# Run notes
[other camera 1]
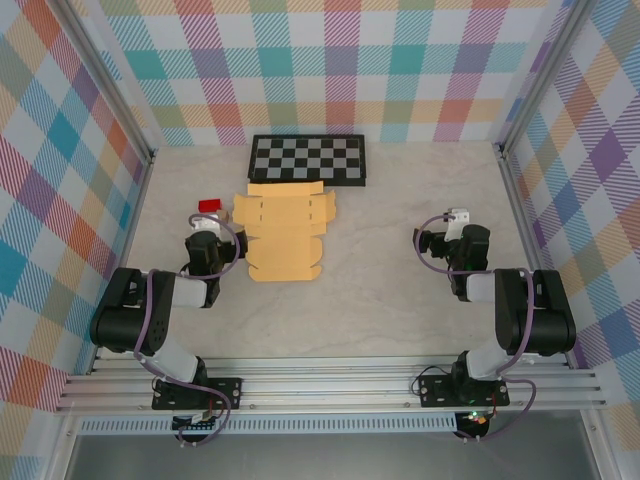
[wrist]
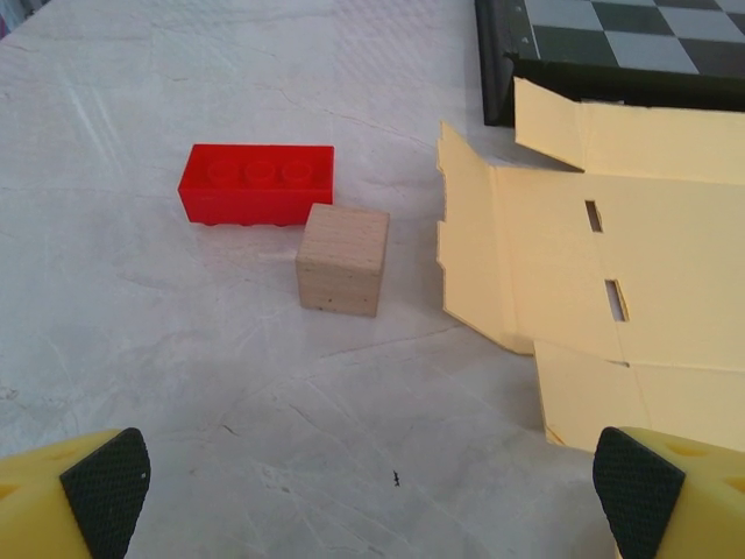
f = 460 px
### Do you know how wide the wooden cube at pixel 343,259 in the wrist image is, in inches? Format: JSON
{"value_in": 1.2}

